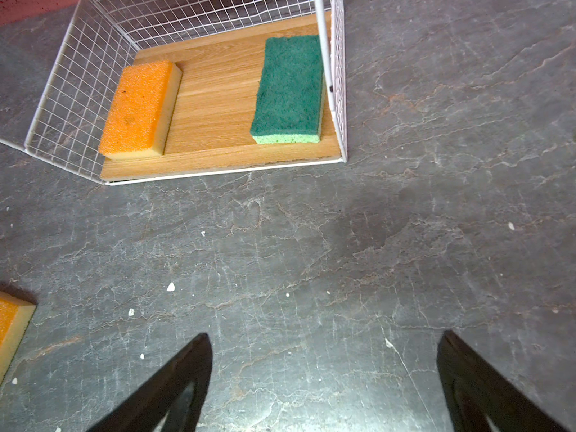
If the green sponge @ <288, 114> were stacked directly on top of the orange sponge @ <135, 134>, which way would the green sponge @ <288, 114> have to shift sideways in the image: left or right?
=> Left.
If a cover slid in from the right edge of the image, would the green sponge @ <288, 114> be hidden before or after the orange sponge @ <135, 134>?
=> Before.
